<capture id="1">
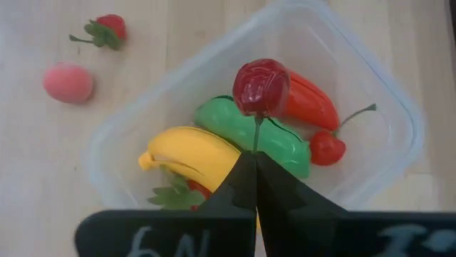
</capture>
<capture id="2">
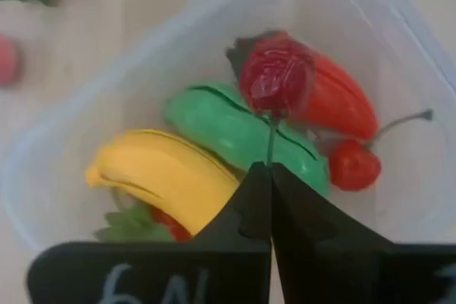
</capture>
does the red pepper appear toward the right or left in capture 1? Right
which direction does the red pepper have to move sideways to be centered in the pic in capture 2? Left
